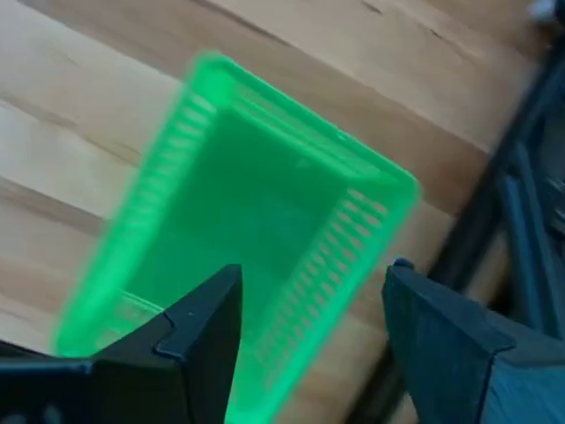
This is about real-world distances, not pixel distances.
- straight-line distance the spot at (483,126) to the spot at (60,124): 24.0 centimeters
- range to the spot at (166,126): 20.7 centimeters
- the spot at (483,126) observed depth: 22.8 centimeters
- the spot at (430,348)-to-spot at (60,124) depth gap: 12.3 centimeters
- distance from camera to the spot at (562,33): 21.4 centimeters
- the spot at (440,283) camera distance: 23.6 centimeters
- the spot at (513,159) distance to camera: 20.8 centimeters
